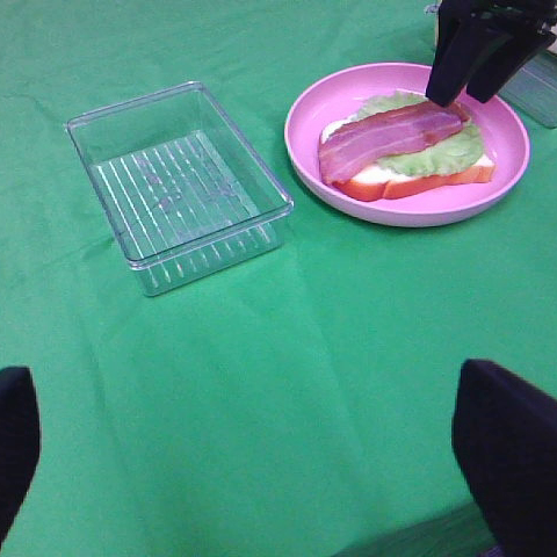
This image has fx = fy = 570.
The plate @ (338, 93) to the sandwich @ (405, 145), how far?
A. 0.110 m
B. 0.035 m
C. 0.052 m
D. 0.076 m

A.

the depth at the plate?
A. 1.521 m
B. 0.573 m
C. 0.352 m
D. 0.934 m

B.

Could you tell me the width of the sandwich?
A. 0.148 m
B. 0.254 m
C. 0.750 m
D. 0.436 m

A.

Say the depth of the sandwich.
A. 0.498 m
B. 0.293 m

A.

